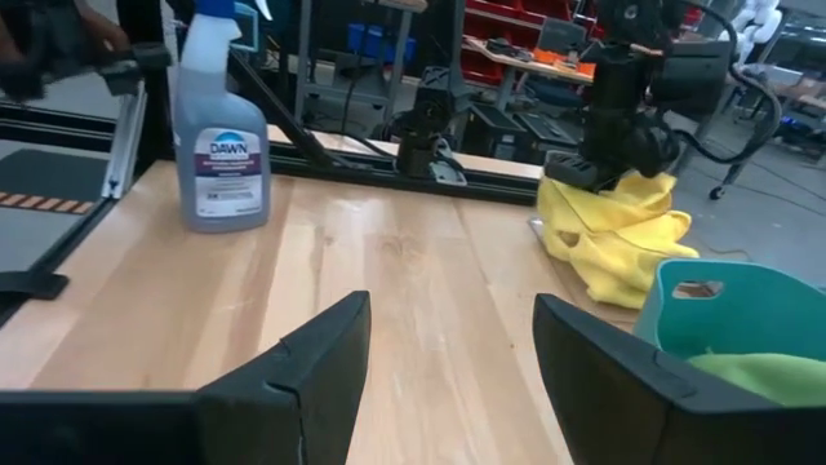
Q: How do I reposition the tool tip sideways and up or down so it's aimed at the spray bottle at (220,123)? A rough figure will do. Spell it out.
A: left by twenty centimetres, up by two centimetres
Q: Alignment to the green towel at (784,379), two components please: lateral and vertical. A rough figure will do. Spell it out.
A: right by twenty-six centimetres, down by fifteen centimetres
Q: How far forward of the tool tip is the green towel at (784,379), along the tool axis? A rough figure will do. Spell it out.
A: fifteen centimetres
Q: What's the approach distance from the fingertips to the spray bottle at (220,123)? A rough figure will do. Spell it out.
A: thirty-one centimetres
